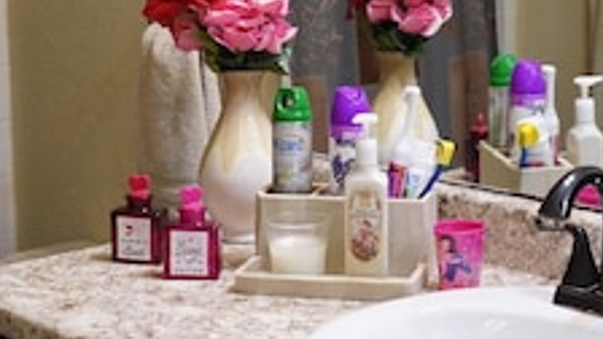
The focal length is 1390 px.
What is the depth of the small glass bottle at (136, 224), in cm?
179.6
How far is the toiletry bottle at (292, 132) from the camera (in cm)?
177.1
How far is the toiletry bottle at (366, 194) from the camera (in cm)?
163.0
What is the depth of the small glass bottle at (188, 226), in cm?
170.4
